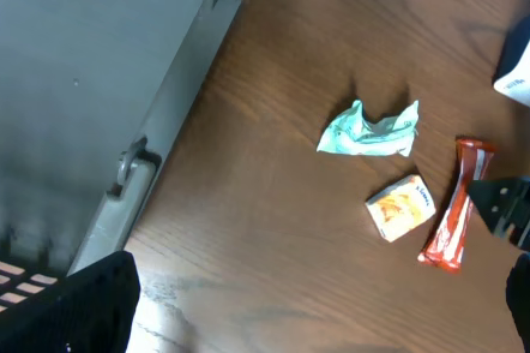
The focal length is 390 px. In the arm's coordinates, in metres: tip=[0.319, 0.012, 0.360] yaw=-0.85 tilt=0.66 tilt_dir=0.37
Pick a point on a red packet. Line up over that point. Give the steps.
Red packet: at (441, 252)
Spot straight below the gripper: (235, 214)
Gap right in the image ≈ 0.255 m
Gap up in the image ≈ -0.047 m
Image right, in the arm's axes = (cos(yaw), sin(yaw)) = (cos(-0.85), sin(-0.85)) = (0.660, -0.751)
Image up, in the arm's axes = (-sin(yaw), cos(yaw)) = (0.751, 0.660)
Move = gap right × image right + gap up × image up = 0.255 × (0.660, -0.751) + (-0.047) × (0.751, 0.660) = (0.133, -0.223) m
Goal = tip + move = (0.319, 0.012) + (0.133, -0.223) = (0.452, -0.211) m
Distance to move = √(0.133² + (-0.223)²) = 0.260 m
Lined up to begin with (within 0.02 m)? 0.260 ≥ 0.02, so no
